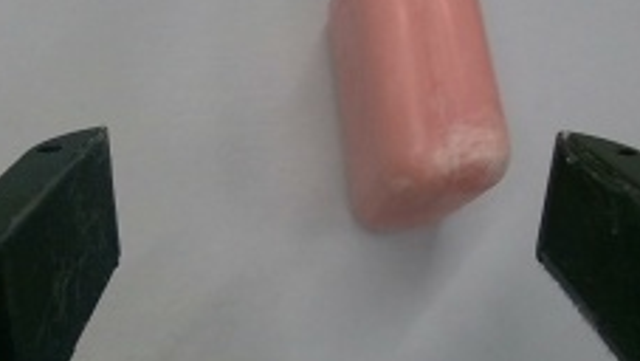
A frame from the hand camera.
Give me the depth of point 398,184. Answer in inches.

approximately 5.5 in

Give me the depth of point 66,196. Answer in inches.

approximately 3.4 in

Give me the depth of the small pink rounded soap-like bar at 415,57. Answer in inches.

approximately 5.6 in

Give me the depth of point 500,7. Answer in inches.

approximately 8.4 in

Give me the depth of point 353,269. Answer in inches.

approximately 7.1 in

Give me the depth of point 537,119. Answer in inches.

approximately 8.0 in

